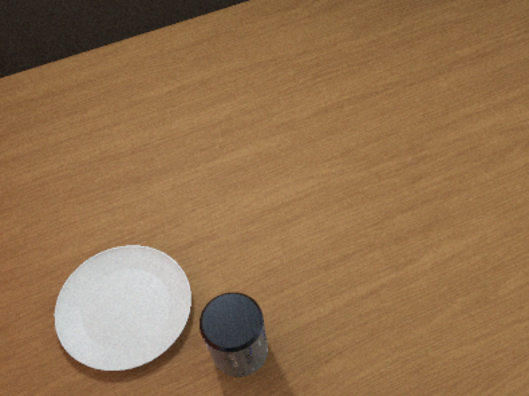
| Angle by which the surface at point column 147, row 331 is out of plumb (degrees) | 89 |
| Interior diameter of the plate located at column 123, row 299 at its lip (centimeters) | 18 |
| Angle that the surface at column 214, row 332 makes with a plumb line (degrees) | 89 |
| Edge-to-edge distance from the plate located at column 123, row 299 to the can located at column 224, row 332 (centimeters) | 4 |
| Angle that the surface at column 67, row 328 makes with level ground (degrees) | 23 |
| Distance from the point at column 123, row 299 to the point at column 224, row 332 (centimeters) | 21 |
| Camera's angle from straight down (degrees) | 33 |
